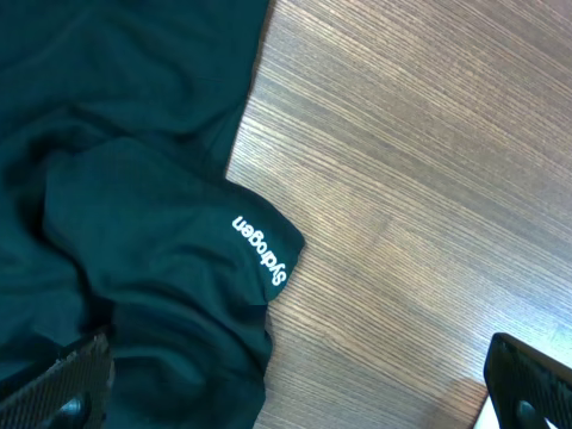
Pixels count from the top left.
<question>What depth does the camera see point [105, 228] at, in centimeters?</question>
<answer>20.3 centimeters.</answer>
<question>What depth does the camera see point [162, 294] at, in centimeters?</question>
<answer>22.5 centimeters.</answer>
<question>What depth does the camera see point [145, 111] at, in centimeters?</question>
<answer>23.6 centimeters.</answer>
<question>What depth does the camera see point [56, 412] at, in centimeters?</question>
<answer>7.8 centimeters.</answer>
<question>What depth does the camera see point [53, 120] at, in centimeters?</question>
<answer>22.4 centimeters.</answer>
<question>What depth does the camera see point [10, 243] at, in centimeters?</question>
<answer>18.9 centimeters.</answer>
